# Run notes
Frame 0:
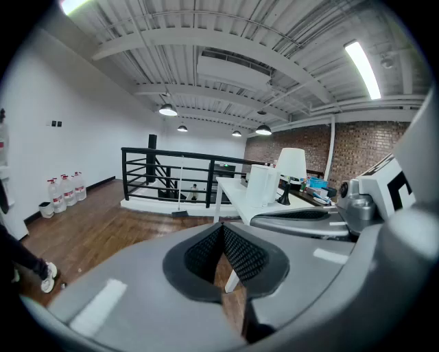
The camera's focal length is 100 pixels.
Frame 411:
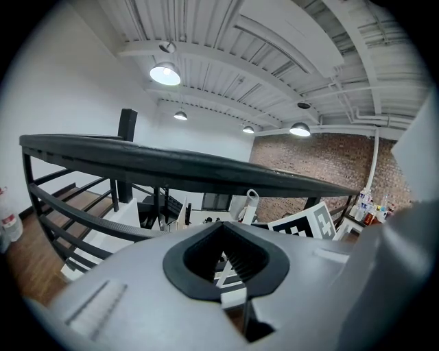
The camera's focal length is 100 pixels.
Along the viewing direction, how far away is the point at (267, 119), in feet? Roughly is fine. 13
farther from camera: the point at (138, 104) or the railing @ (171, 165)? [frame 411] point at (138, 104)
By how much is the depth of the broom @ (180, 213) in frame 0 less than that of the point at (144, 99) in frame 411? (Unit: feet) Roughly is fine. 4
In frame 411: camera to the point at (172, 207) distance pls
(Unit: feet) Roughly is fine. 15
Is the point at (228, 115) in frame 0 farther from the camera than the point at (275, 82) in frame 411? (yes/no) Yes.
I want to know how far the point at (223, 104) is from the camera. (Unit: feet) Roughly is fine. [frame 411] 11
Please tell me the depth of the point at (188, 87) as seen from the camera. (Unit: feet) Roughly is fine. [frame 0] 8
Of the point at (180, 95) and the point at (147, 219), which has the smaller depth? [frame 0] point at (147, 219)
